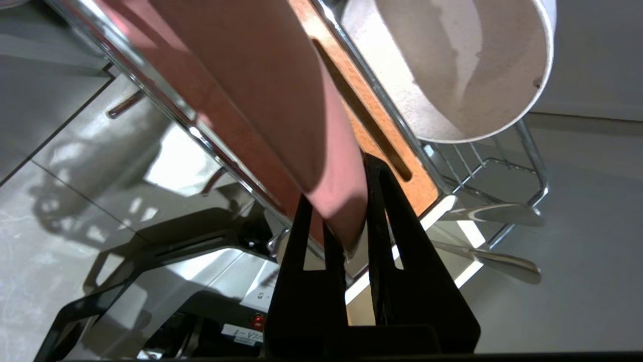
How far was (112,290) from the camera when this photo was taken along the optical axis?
62.1cm

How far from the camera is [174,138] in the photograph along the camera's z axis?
76.5 cm

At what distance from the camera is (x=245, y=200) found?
830 millimetres

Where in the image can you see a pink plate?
(260, 101)
